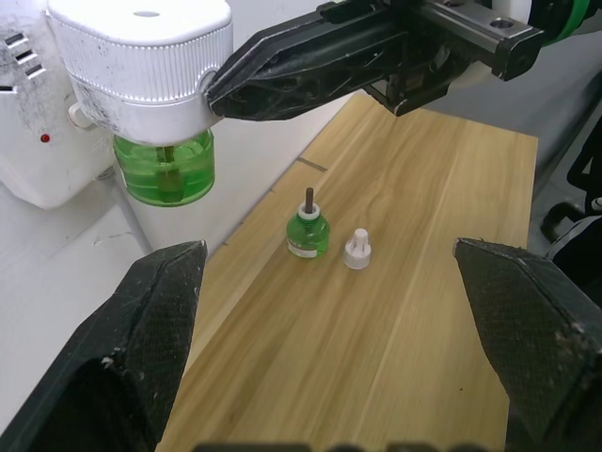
Do you know how wide the white cap located at (356, 256) is?
Answer:
2.6 cm.
what's the real distance the green liquid bottle located at (167, 176) to the white cap located at (356, 256)
Answer:
23.3 cm.
What length does the white cap located at (356, 256) have?
Answer:
4.0 cm.
